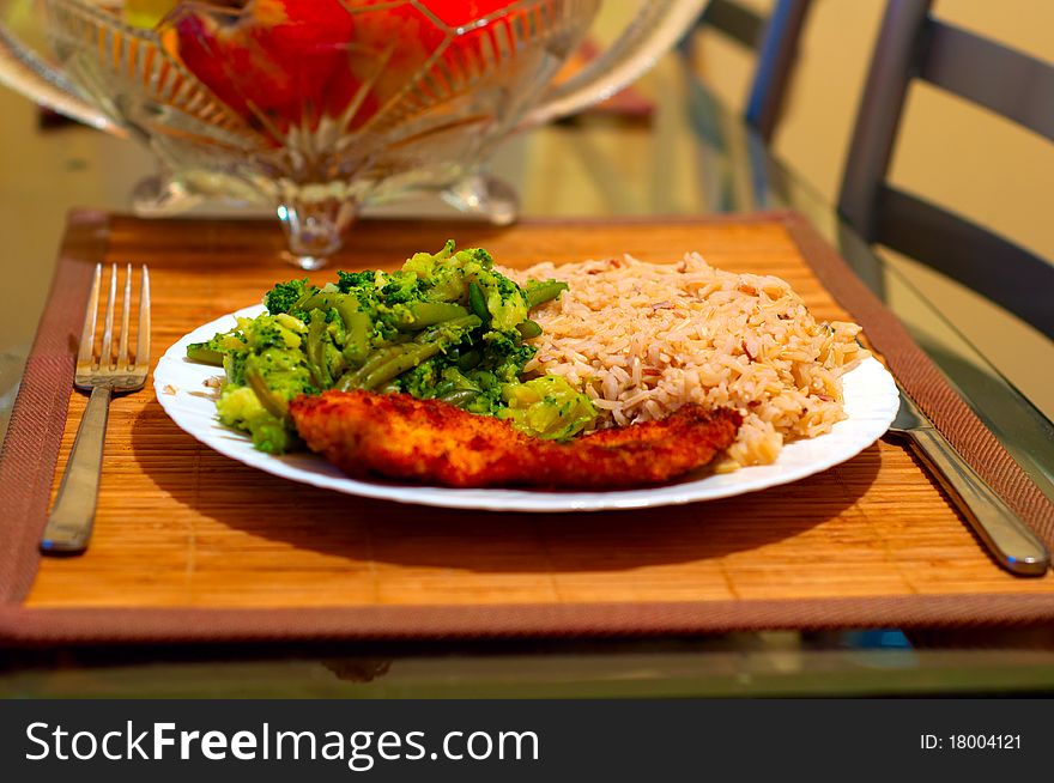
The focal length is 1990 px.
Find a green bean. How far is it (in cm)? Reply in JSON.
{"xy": [399, 364], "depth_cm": 72.7}
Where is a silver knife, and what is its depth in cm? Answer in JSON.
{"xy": [971, 495], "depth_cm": 72.0}
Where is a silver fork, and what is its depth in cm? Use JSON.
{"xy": [98, 407], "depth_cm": 76.4}
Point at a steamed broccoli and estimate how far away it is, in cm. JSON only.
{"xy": [393, 345], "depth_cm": 73.7}
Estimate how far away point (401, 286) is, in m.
0.746
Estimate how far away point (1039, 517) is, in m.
0.714
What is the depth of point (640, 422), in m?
0.724
